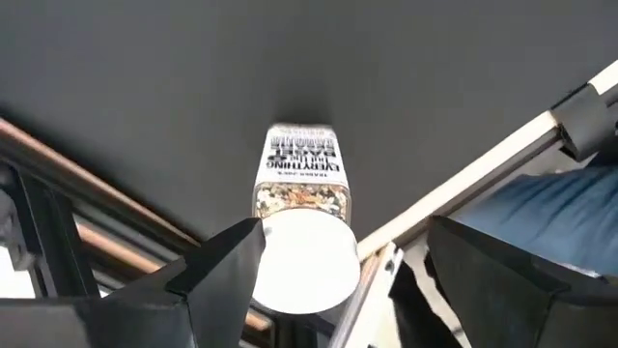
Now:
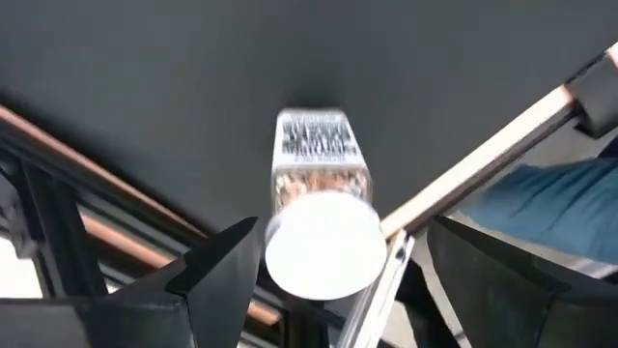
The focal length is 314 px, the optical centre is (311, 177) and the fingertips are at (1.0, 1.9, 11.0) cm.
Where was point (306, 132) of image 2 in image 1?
[292, 148]
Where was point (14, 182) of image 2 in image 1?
[11, 193]
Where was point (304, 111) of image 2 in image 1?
[293, 127]
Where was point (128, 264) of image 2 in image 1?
[121, 270]
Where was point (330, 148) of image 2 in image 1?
[314, 164]
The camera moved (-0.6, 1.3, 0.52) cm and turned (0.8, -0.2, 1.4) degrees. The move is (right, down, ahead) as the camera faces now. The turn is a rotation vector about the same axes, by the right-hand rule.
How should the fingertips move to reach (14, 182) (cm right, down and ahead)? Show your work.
Same point in image 1: (11, 193)
Lens distortion: small
Corrected for the turn = (11, 193) rotated by (-0.8, 0.2, -1.4) degrees = (13, 205)
Shift in y = 205 - 182 = 23 px
Pixels from centre = 205 - 177 = 28 px
Depth = (focal length * move down - pixels from centre * move ahead) / shift = (314 * 1.3 - 28 * 0.52) / 23 = (408.2 - 14.56) / 23 = 393.64 / 23 = 17.1 cm
Right of the camera ≈ -16.4 cm
Down from the camera ≈ 0.3 cm
Offset = (right, down, depth) - fingertips = (-16.4, 0.3, 17.1) - (1.0, 1.9, 11.0) = (-17.4, -1.6, 6.1) cm
Would closing now pinch that exact spot? no
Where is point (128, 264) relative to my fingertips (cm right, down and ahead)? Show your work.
Same point in image 1: (121, 270)
Lens distortion: small
Corrected for the turn = (121, 270) rotated by (-0.8, 0.2, -1.4) degrees = (124, 279)
Shift in y = 279 - 264 = 15 px
Pixels from centre = 279 - 177 = 102 px
Depth = (focal length * move down - pixels from centre * move ahead) / shift = (314 * 1.3 - 102 * 0.52) / 15 = (408.2 - 53.04) / 15 = 355.16 / 15 = 23.7 cm
Right of the camera = (x - centre x) * depth / focal length = (128 - 311) * 23.7 / 314 = -13.8 cm
Down from the camera = (y - centre y) * depth / focal length = (264 - 177) * 23.7 / 314 = 6.6 cm
Offset = (right, down, depth) - fingertips = (-13.8, 6.6, 23.7) - (1.0, 1.9, 11.0) = (-14.8, 4.7, 12.7) cm
Would closing now pinch that exact spot? no
